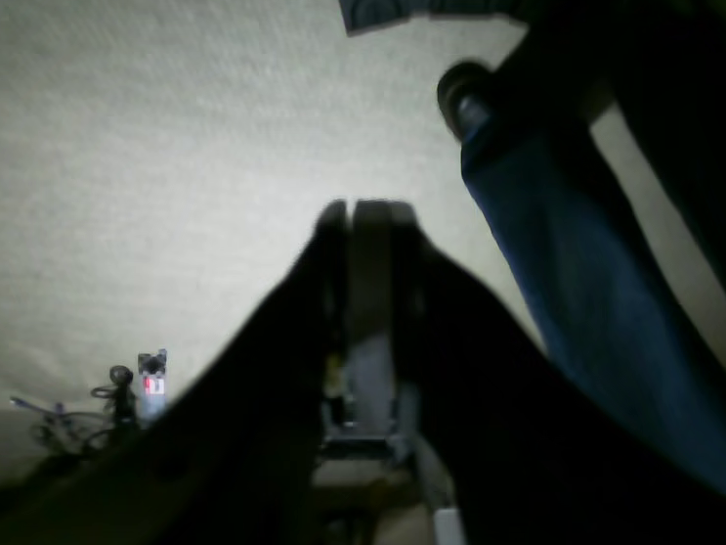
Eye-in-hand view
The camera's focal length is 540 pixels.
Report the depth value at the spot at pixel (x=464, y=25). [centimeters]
Roughly 82.7 centimeters
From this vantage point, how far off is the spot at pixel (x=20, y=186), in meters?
Roughly 0.948 meters
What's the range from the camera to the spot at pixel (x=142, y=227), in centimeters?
Roughly 106.0 centimeters
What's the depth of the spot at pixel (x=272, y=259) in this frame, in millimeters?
Roughly 1180 millimeters
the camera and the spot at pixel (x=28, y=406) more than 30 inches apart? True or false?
True
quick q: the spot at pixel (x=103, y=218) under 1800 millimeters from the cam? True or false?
True
